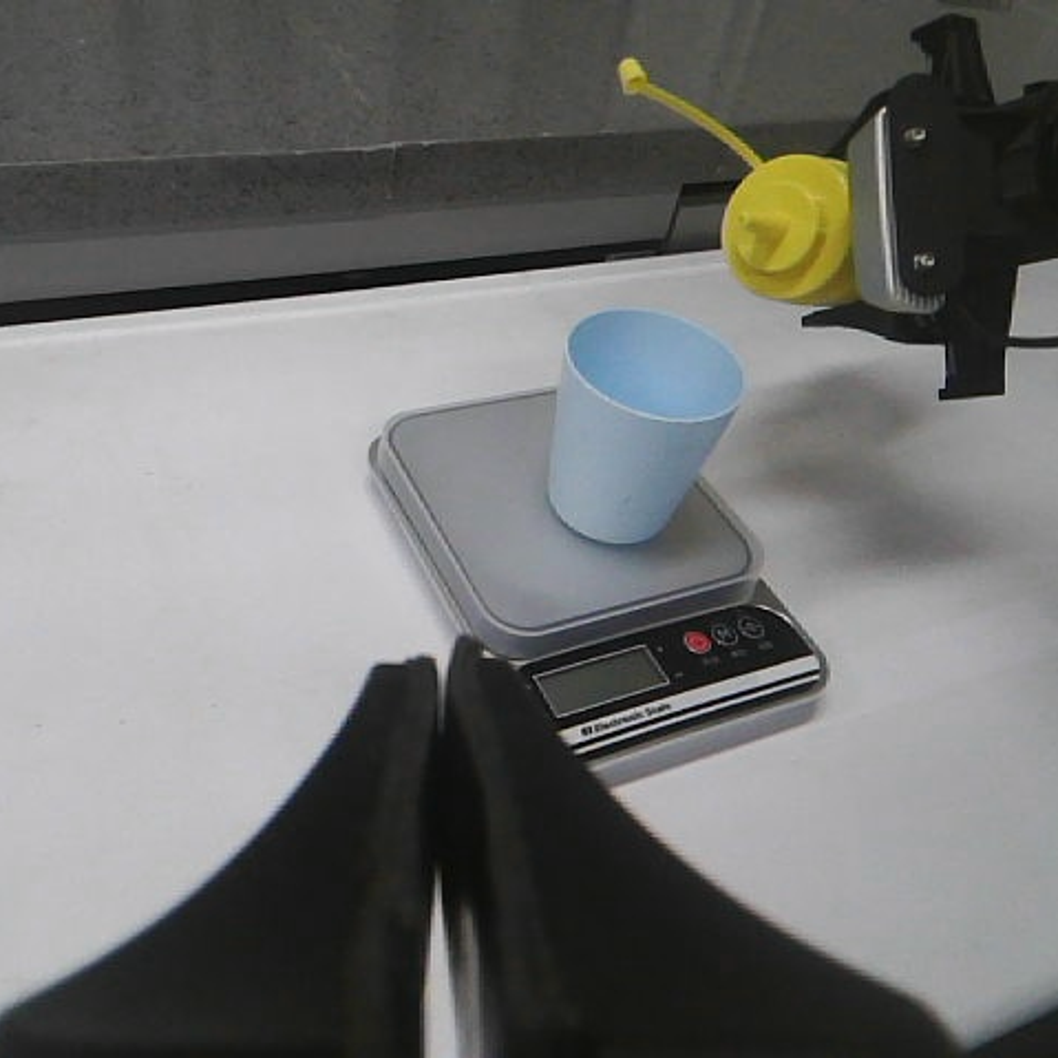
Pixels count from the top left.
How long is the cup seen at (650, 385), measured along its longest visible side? 0.101 m
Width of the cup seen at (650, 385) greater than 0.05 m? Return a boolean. true
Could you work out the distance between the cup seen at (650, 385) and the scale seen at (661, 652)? 0.117 m
